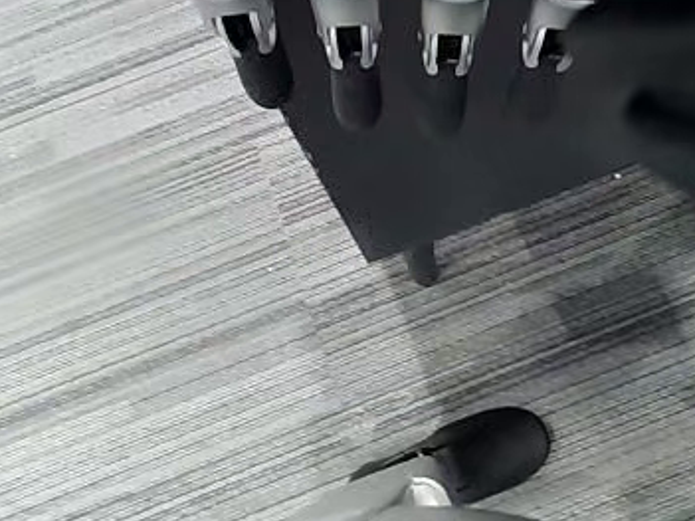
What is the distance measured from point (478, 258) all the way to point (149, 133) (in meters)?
0.409

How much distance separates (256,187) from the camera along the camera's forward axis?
0.702 m

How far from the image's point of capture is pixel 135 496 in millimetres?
637

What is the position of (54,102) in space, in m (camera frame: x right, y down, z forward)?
(-0.350, -0.194, 0.781)

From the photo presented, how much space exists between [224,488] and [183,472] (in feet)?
0.145

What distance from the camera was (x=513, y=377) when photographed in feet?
1.977

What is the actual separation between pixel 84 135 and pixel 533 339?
1.846ft

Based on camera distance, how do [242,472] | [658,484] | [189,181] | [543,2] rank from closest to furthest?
[543,2]
[658,484]
[242,472]
[189,181]

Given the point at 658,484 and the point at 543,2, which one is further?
the point at 658,484

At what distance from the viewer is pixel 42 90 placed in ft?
2.590

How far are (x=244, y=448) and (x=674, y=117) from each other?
617 mm

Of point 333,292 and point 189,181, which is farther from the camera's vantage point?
point 189,181

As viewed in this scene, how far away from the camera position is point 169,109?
75.1 cm

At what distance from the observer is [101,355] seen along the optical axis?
0.679 metres

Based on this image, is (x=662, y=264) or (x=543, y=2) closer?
(x=543, y=2)

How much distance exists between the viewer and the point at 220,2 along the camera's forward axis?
13.3 centimetres

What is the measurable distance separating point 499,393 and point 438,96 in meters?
0.478

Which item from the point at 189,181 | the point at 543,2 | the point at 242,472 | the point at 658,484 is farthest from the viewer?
the point at 189,181

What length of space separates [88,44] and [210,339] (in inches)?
16.46

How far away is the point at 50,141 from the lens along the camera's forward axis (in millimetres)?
765

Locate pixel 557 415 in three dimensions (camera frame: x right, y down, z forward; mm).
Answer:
(200, 147, 586)

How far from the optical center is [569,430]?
1.907 feet

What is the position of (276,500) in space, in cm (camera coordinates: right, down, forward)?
(-6.4, 22.2, 61.3)
